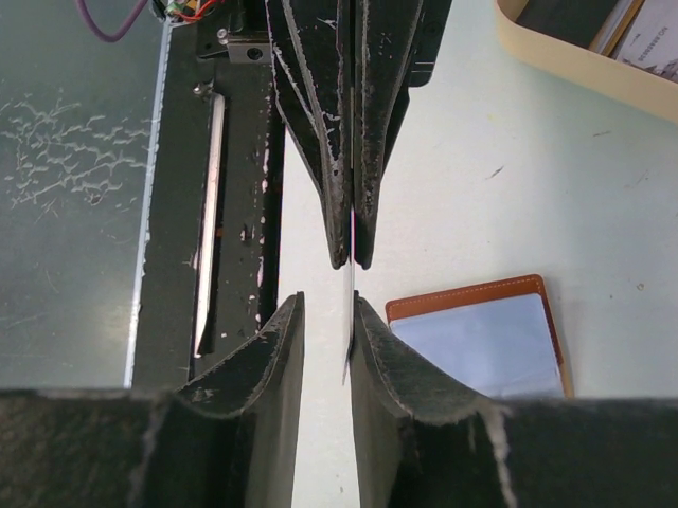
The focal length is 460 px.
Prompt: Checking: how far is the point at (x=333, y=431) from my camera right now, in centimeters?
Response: 32.6cm

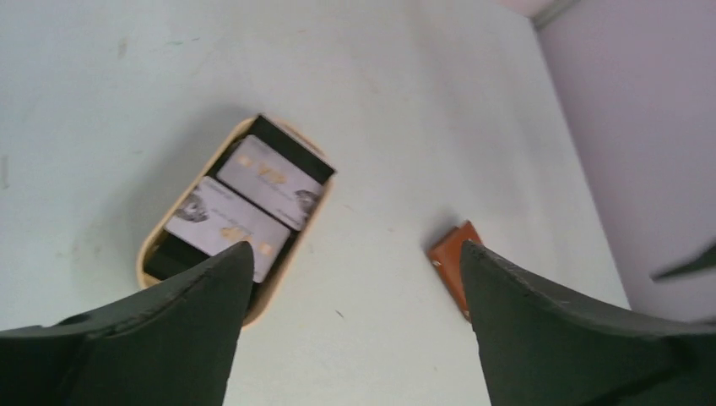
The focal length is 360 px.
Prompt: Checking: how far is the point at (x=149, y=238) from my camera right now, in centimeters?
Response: 25.9cm

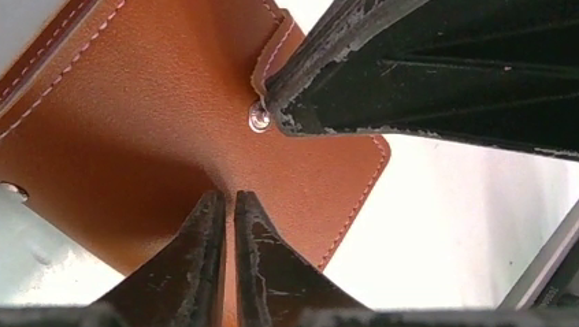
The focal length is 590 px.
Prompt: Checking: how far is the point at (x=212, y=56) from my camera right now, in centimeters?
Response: 13.9cm

